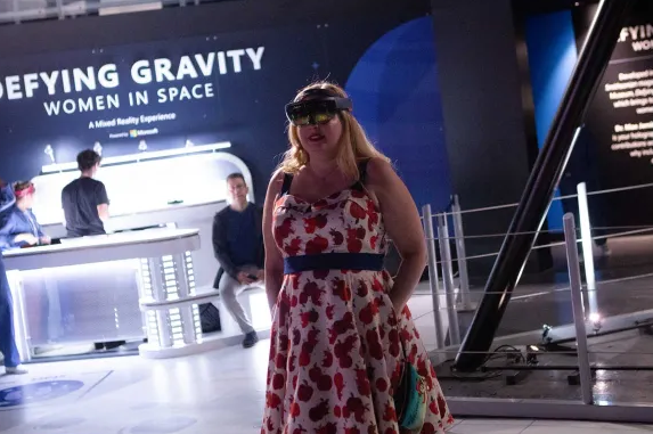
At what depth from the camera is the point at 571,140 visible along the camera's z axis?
16.1 ft

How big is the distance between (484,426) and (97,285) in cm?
405

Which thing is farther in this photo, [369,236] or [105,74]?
[105,74]

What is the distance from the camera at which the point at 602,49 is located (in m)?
4.80

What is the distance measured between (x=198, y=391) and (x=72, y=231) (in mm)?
2740

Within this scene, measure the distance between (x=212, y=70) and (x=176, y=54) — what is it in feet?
1.22

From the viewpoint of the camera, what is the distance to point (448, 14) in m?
9.52

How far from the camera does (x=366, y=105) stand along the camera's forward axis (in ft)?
31.7

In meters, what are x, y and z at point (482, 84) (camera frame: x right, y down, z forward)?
(1.53, -1.30, 9.55)

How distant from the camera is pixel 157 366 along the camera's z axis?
702 centimetres

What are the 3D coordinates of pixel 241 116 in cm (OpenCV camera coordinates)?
(-81, -95, 915)

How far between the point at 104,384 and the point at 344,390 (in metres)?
4.23

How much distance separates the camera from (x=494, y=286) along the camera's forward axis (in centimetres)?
494

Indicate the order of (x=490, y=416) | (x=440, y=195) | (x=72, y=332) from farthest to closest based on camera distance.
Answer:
1. (x=440, y=195)
2. (x=72, y=332)
3. (x=490, y=416)

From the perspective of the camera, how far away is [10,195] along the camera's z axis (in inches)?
294

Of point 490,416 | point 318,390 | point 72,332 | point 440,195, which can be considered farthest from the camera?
point 440,195

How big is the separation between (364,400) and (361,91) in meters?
7.07

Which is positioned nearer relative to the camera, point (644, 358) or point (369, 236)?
point (369, 236)

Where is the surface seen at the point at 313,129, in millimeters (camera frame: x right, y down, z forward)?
(-36, -255, 2812)

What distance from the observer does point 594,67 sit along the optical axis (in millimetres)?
4818

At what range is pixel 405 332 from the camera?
281 cm

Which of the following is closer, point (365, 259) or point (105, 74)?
point (365, 259)

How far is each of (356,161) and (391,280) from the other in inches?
14.8
